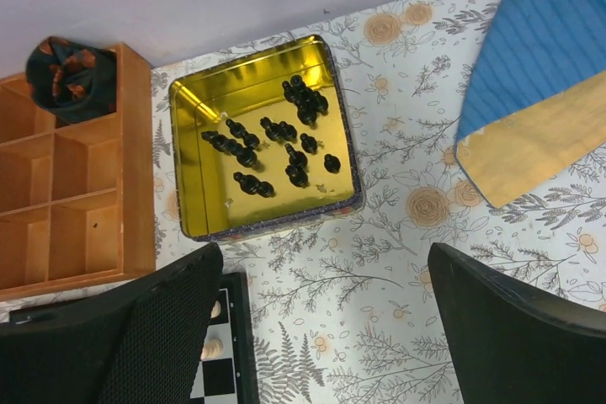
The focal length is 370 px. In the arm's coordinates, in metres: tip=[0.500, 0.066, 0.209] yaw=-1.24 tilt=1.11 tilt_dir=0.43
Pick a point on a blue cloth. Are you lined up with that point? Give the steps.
Blue cloth: pixel (556, 39)
Spot straight below the gripper: (374, 272)
Error right in the image ≈ 0.173 m
Error up in the image ≈ 0.202 m
Image right, in the arm's axes = (cos(yaw), sin(yaw)) = (cos(-1.24), sin(-1.24)) = (0.325, -0.946)
Image up, in the arm's axes = (-sin(yaw), cos(yaw)) = (0.946, 0.325)
Move = error right × image right + error up × image up = 0.173 × (0.325, -0.946) + 0.202 × (0.946, 0.325) = (0.247, -0.098) m
New position = tip + move = (0.500, 0.066) + (0.247, -0.098) = (0.747, -0.032) m
Length of the move = √(0.247² + (-0.098)²) = 0.266 m
Lined up (within 0.02 m)? 0.266 ≥ 0.02, so no
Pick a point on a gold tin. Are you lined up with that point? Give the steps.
Gold tin: pixel (234, 92)
Spot straight below the gripper: (374, 272)
Error right in the image ≈ -0.141 m
Error up in the image ≈ 0.192 m
Image right, in the arm's axes = (cos(yaw), sin(yaw)) = (cos(-1.24), sin(-1.24)) = (0.325, -0.946)
Image up, in the arm's axes = (-sin(yaw), cos(yaw)) = (0.946, 0.325)
Move = error right × image right + error up × image up = -0.141 × (0.325, -0.946) + 0.192 × (0.946, 0.325) = (0.136, 0.196) m
New position = tip + move = (0.500, 0.066) + (0.136, 0.196) = (0.636, 0.262) m
Length of the move = √(0.136² + 0.196²) = 0.239 m
Lined up (within 0.02 m)? 0.239 ≥ 0.02, so no
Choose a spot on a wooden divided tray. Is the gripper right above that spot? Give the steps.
Wooden divided tray: pixel (68, 237)
Spot straight below the gripper: (374, 272)
Error right in the image ≈ -0.331 m
Error up in the image ≈ 0.041 m
Image right, in the arm's axes = (cos(yaw), sin(yaw)) = (cos(-1.24), sin(-1.24)) = (0.325, -0.946)
Image up, in the arm's axes = (-sin(yaw), cos(yaw)) = (0.946, 0.325)
Move = error right × image right + error up × image up = -0.331 × (0.325, -0.946) + 0.041 × (0.946, 0.325) = (-0.069, 0.326) m
New position = tip + move = (0.500, 0.066) + (-0.069, 0.326) = (0.431, 0.392) m
Length of the move = √((-0.069)² + 0.326²) = 0.333 m
Lined up (within 0.02 m)? 0.333 ≥ 0.02, so no
